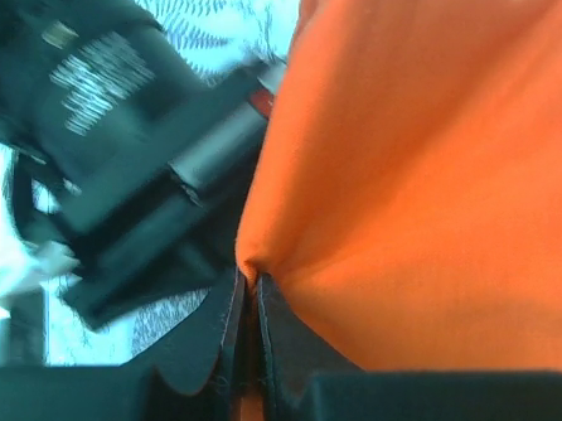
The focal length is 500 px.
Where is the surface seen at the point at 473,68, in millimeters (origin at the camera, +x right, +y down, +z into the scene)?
(57, -42, 151)

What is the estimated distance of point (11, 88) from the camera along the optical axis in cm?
14.9

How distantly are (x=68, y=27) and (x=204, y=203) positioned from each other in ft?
0.217

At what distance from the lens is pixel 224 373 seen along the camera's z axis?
0.270 feet

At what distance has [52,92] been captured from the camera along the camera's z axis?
0.473 ft

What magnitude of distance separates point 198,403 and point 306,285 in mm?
83

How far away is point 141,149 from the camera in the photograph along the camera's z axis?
137mm

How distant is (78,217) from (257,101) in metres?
0.060

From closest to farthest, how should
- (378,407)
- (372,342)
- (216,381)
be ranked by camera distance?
1. (378,407)
2. (216,381)
3. (372,342)

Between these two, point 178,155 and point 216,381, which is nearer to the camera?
point 216,381

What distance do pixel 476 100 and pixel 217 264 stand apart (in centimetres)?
9.3

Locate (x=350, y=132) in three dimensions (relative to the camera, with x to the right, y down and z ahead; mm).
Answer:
(20, -22, 145)

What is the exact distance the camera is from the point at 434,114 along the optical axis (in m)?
0.151

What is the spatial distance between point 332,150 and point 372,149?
0.013 metres

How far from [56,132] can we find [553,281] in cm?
15.1

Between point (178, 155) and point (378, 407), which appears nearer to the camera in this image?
point (378, 407)

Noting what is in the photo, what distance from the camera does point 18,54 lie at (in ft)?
0.473

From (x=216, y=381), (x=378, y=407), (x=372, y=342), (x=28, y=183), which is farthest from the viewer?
(x=28, y=183)

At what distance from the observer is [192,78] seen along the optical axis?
0.159 m

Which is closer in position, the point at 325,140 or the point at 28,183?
the point at 325,140

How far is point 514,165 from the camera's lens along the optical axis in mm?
146

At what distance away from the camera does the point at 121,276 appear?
0.143 metres

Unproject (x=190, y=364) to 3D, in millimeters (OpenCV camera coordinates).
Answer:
(-14, 24, 76)
